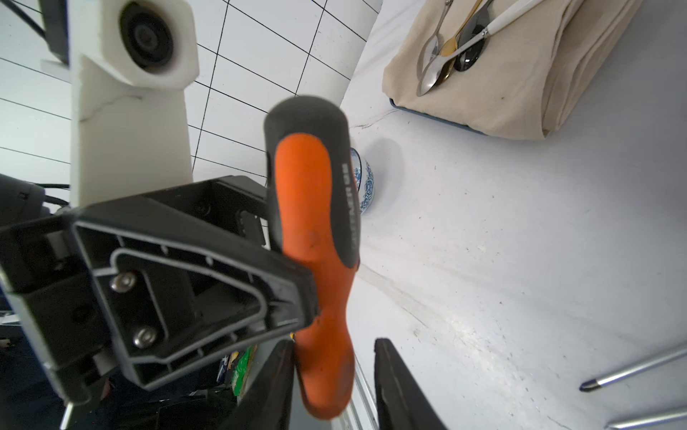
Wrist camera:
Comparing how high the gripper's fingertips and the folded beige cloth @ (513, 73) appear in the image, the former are lower.
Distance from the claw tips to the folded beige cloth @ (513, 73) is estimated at 0.267 m.
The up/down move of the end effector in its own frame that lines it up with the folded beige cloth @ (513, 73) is 0.098 m up.
